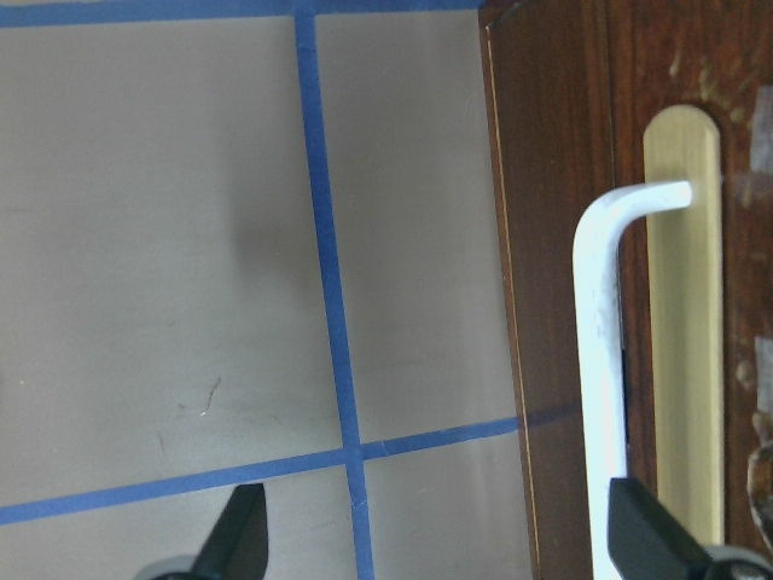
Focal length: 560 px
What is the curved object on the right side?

A white handle.

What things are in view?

Grey surface with blue lines, brown wooden object, white handle, tan strip, dark gripper fingers.

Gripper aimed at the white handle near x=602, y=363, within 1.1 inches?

nope

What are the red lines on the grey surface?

The lines are blue, not red.

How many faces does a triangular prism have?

A triangular prism has five faces.

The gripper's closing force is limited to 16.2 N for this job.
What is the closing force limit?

16.2 N.

